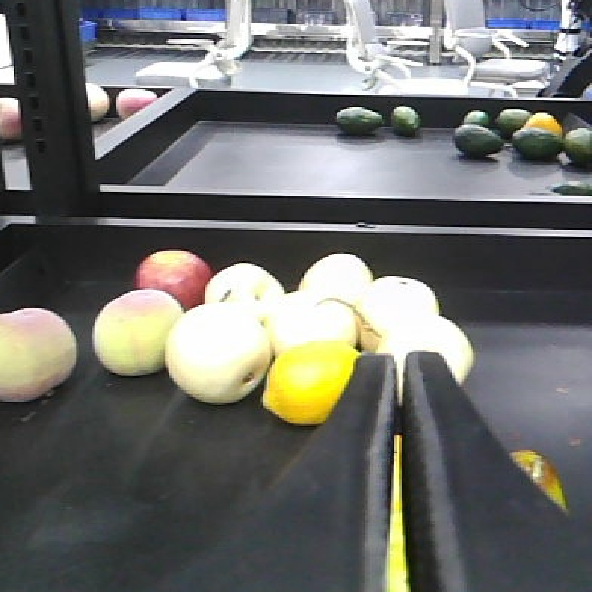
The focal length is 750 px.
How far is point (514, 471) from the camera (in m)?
0.08
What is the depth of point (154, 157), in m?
1.29
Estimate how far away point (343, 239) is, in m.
0.84
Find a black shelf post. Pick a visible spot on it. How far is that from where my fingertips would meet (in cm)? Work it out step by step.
Where the fingertips would meet: pixel (396, 408), depth ~ 12.0 cm
Black shelf post: pixel (38, 33), depth ~ 79.9 cm
Ahead = object depth - fingertip depth = 79.9 - 12.0 = 67.9 cm
Right of the fingertips ~ -37.8 cm
Down from the fingertips ~ -23.0 cm
Distance = sqrt(ahead**2 + right**2 + down**2) = sqrt(67.9**2 + (-37.8)**2 + (-23.0)**2) = 81.0 cm
